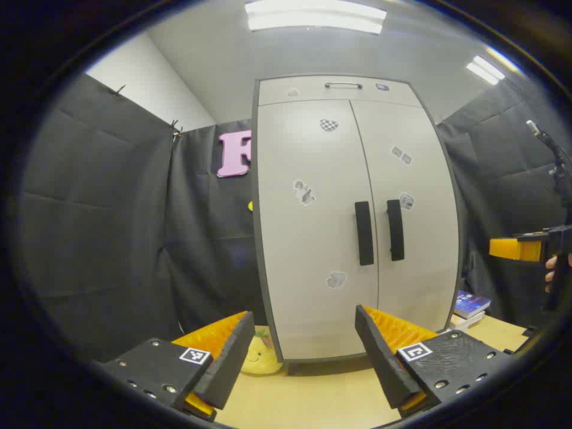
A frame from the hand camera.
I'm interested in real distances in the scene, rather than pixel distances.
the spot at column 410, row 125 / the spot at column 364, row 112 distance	13.4 centimeters
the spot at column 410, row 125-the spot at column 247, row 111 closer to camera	the spot at column 410, row 125
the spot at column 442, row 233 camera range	34.8 centimeters
